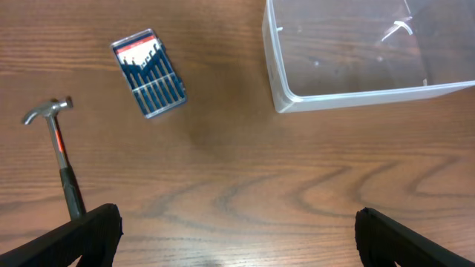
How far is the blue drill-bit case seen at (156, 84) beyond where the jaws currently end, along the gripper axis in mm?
290

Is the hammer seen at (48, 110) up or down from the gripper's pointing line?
down

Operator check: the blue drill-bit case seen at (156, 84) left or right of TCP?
left

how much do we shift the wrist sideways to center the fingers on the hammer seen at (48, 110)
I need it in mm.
left: 278

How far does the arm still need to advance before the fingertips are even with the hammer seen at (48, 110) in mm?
256

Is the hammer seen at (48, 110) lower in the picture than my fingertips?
no

